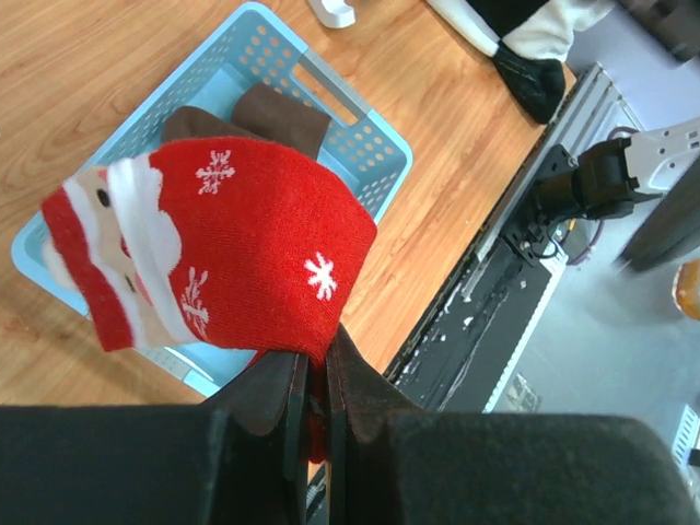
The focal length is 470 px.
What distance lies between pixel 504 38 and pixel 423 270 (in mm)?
341

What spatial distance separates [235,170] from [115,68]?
1.225 feet

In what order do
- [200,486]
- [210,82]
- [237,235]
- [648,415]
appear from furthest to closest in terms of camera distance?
[648,415] > [210,82] > [237,235] > [200,486]

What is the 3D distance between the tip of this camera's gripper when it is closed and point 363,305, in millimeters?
364

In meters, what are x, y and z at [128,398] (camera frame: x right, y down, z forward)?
(-0.185, 0.114, 0.380)

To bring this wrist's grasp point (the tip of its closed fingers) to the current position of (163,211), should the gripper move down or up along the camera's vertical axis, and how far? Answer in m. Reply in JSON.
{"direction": "up", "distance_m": 0.035}

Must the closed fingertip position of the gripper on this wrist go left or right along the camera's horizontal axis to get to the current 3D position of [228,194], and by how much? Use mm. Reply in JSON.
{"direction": "left", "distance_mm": 21}

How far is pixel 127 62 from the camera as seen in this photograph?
423 millimetres

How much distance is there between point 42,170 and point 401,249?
36.6 cm

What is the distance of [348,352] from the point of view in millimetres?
110

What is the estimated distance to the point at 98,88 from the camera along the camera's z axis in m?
0.406

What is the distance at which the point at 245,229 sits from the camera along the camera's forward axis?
117 mm

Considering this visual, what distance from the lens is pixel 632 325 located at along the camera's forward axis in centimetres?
74.8

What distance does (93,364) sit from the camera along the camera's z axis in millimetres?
371

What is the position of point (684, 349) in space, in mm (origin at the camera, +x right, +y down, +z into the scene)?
(550, 144, 810)

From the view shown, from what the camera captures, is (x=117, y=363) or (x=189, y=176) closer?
(x=189, y=176)

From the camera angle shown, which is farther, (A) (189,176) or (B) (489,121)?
(B) (489,121)

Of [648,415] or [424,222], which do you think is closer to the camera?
[424,222]

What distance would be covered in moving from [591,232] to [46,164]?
0.710 meters

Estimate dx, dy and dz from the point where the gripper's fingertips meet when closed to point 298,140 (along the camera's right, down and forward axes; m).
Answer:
(-0.040, -0.139, 0.312)

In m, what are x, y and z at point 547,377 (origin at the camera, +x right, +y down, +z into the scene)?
(0.258, 0.151, 0.634)

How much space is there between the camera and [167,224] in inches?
5.26

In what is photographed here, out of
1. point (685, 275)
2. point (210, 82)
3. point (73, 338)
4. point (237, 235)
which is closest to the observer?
point (237, 235)

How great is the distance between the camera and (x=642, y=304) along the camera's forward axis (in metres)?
0.770

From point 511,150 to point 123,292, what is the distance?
2.035ft

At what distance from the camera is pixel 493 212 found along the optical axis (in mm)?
662

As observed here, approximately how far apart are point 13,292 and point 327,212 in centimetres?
34.4
